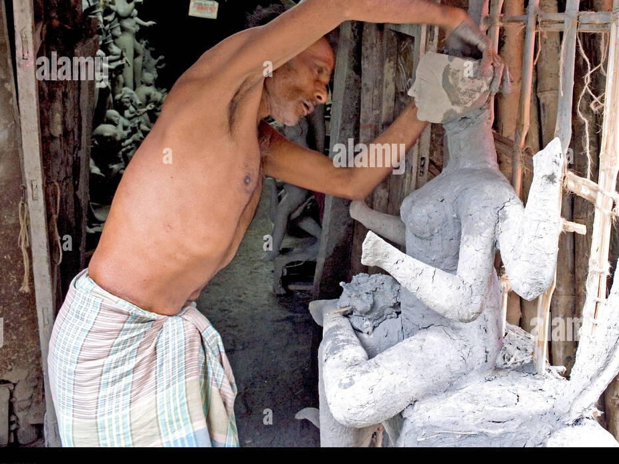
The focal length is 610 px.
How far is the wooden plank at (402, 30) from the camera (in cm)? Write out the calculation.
Endpoints: (384, 24), (419, 32)
Physical size ≈ 16.9 cm
Size in the image = √((419 − 384)² + (32 − 24)²) = 36 px
Depth = focal length × physical size / size in the image = 610 × 16.9 / 36 = 286.4 cm
